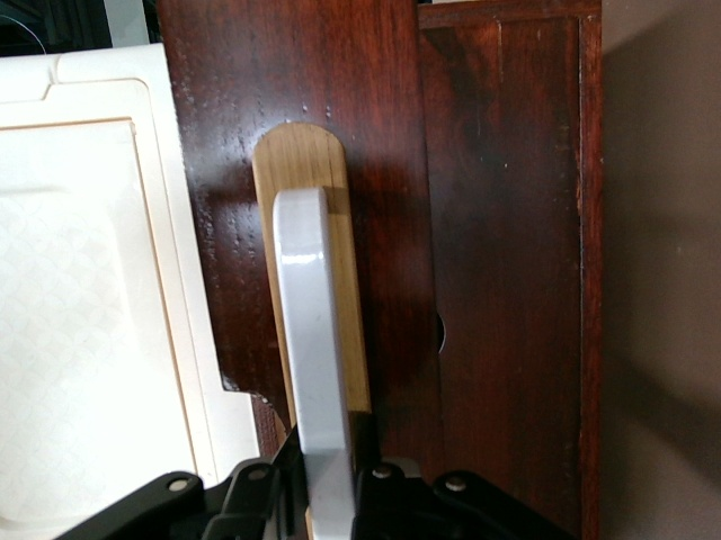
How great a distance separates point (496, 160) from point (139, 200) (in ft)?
0.64

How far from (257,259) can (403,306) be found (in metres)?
0.05

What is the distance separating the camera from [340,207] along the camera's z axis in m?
0.14

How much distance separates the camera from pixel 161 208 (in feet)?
0.79

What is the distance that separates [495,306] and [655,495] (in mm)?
121

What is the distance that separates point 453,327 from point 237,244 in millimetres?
148

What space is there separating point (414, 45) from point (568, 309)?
18.1 centimetres

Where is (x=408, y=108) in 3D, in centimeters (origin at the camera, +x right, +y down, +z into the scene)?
(1.4, -5.2, 13.6)

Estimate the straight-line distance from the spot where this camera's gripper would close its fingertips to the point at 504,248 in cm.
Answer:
13.8

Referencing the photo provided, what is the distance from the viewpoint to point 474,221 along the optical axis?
0.785ft

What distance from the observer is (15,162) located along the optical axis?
0.768ft

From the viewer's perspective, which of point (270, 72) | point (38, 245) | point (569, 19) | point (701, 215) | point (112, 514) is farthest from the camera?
point (38, 245)

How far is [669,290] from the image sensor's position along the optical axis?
19.3 cm

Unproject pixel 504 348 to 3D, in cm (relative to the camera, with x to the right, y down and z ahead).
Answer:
(8.2, 4.2, 25.4)

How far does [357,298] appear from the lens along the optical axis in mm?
143

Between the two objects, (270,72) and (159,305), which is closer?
(270,72)

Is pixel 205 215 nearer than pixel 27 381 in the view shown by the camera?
Yes

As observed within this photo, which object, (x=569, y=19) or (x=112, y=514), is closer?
(x=112, y=514)

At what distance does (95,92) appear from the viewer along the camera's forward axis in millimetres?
227

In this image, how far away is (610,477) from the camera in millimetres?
259

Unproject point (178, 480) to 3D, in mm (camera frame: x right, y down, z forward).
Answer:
(-46, 51, 109)

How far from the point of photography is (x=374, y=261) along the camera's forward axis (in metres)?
0.15

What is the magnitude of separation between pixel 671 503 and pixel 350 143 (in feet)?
0.73

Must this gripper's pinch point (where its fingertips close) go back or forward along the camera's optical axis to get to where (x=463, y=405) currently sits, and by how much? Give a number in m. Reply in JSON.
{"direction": "forward", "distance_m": 0.098}

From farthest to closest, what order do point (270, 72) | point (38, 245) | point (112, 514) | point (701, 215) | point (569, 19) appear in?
point (38, 245) > point (569, 19) > point (701, 215) > point (270, 72) > point (112, 514)

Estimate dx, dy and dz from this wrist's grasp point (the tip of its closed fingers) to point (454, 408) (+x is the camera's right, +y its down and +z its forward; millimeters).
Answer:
(66, 27, 98)

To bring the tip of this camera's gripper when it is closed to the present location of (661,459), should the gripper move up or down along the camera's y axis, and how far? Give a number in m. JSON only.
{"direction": "down", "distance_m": 0.037}
